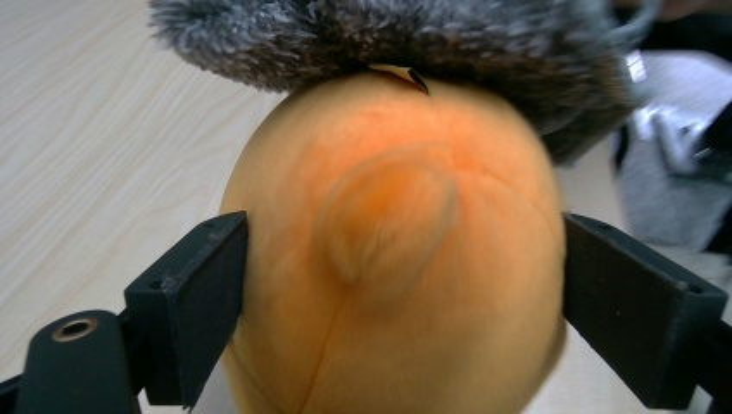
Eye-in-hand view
estimated depth of the orange plush ball @ (389, 250): 7.3 cm
depth at the spot at (44, 223): 20.2 cm
line length the orange plush ball @ (389, 250) to the spot at (587, 83): 7.0 cm
measured depth of the spot at (311, 261): 7.8 cm
